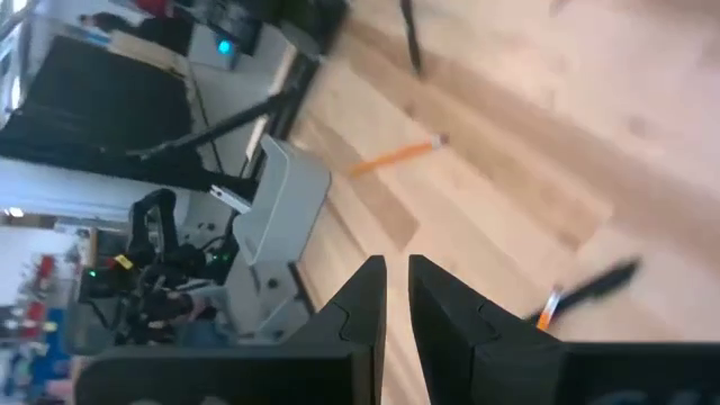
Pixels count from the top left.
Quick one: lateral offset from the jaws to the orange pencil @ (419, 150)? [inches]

right: 2 in

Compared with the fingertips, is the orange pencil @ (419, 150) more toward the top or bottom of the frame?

top

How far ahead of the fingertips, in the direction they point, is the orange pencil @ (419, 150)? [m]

0.34 m

